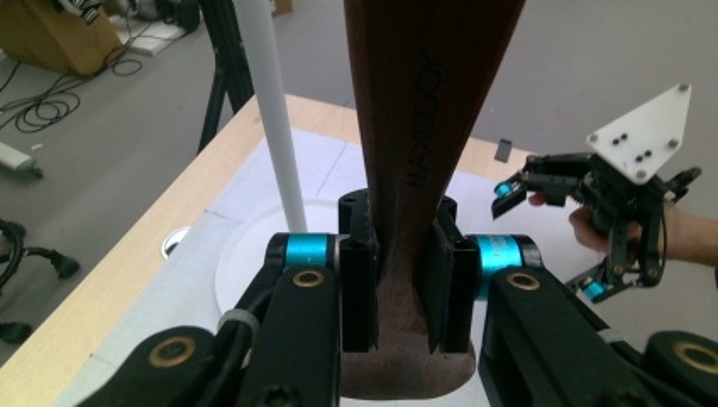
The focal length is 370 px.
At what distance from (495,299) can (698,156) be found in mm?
2015

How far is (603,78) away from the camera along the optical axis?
1.867 metres

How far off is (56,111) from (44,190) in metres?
0.498

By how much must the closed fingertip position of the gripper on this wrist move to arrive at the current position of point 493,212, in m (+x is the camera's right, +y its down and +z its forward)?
(0.123, 0.002, 0.248)

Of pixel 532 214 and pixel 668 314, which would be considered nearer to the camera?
pixel 532 214

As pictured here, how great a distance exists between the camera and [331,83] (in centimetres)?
176.9

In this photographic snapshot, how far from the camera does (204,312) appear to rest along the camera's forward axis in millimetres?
408

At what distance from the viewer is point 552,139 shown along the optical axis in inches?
61.70

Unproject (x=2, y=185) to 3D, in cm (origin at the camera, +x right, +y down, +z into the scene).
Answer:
(-130.4, -6.5, 133.6)

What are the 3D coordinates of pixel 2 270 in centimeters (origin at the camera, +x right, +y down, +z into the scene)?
(-101.5, 19.0, 104.0)

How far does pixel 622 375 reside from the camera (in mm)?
47

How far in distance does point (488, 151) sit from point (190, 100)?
59.32 inches

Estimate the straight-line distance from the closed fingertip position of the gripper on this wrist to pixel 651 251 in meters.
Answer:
0.285

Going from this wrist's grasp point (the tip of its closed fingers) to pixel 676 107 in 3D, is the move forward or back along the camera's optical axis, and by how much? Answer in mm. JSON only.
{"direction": "forward", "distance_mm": 164}

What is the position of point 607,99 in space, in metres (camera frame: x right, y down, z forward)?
(1.194, -0.502, 1.758)

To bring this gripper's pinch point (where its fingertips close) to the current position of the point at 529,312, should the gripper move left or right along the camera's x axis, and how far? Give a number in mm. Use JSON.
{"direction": "right", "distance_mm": 18}

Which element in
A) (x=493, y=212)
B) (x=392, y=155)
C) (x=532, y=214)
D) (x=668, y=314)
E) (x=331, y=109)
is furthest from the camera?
(x=668, y=314)

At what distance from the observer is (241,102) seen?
1.451 m

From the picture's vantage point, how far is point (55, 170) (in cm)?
139.0

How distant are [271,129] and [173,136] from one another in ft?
4.824

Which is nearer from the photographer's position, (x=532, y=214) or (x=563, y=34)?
(x=532, y=214)

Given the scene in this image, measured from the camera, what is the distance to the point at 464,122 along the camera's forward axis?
6.2 cm

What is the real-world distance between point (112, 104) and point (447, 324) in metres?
1.993

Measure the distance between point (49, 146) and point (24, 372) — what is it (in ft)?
4.805

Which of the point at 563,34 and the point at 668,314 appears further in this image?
the point at 563,34

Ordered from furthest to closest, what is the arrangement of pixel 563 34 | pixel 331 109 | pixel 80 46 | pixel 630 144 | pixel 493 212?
1. pixel 563 34
2. pixel 80 46
3. pixel 331 109
4. pixel 493 212
5. pixel 630 144

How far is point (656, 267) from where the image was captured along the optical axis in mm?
286
